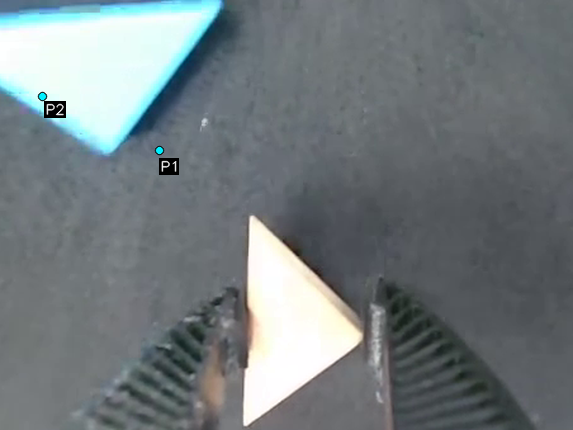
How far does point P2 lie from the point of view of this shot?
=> Approximately 4.4 in
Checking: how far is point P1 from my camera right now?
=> Approximately 4.8 in
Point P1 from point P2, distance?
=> Approximately 1.0 in
